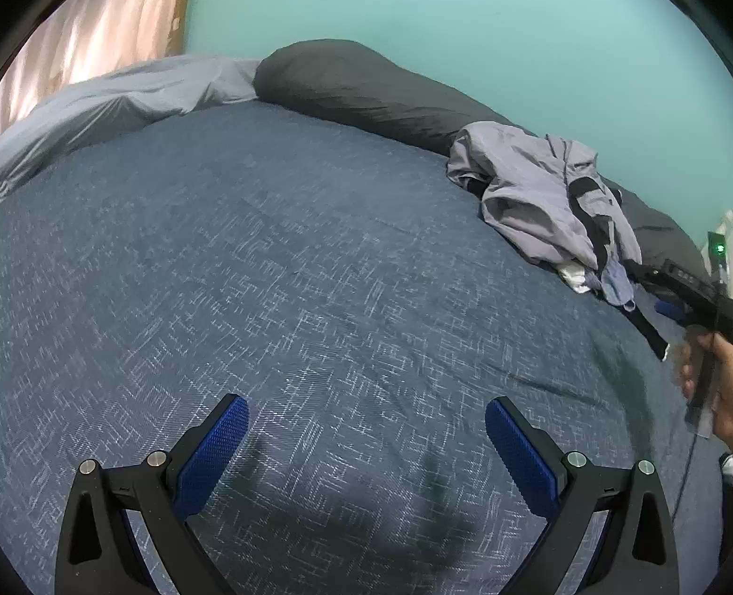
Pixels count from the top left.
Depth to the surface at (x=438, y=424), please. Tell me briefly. The camera is 7.4 in from the surface at (x=438, y=424).
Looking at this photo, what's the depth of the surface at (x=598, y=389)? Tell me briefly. Depth: 10.2 in.
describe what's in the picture A gripper camera view over a bed with a dark patterned blue-grey sheet, a long dark pillow and crumpled grey clothing by a teal wall, and a hand holding a black device at the right edge.
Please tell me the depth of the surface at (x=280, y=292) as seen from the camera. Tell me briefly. I'd estimate 9.3 in.
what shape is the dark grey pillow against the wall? long and rounded, like a bolster
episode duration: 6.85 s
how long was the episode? 6.85 s
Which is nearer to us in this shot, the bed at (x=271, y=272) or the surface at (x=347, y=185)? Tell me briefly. The closer one is the bed at (x=271, y=272).
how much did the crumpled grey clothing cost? Can't tell its price from a photo.
